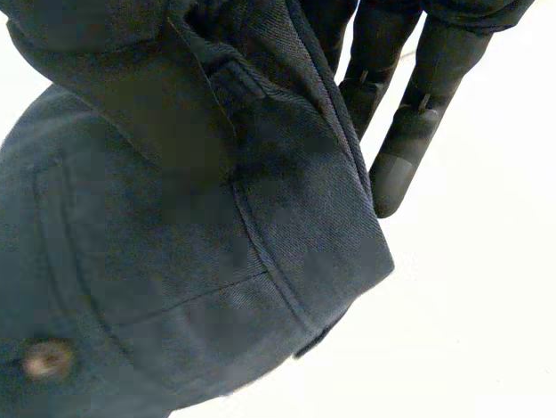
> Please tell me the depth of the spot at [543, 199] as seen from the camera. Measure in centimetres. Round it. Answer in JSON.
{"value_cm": 66}
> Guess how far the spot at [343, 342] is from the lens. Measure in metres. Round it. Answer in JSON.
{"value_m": 0.64}
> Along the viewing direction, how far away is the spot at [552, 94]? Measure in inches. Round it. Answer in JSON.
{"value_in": 29}
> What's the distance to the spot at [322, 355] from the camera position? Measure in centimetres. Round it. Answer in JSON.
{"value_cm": 64}
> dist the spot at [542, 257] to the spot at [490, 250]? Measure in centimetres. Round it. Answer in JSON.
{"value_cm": 8}
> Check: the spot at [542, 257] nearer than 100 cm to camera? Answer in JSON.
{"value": true}
